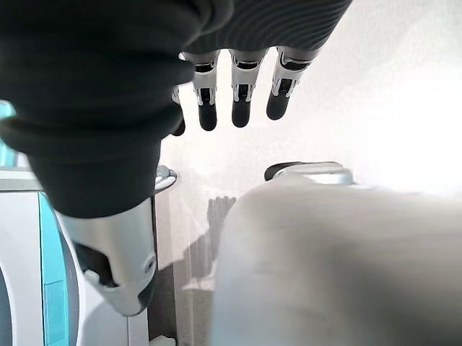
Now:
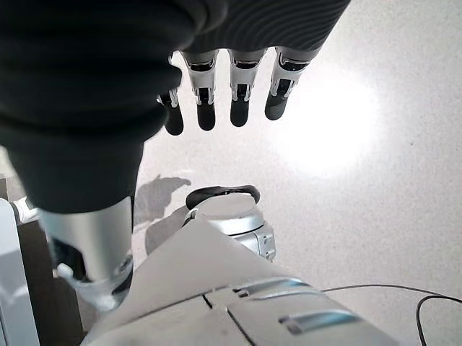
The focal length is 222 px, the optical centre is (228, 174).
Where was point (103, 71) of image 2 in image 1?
on the gripper
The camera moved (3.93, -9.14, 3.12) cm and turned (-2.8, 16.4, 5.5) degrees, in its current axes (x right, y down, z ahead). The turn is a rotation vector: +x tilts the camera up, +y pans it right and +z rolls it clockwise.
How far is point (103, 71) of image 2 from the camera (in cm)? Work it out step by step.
Same point in image 1: it moves with the camera, so can't triangulate
Depth by eye ~ 3.7 cm
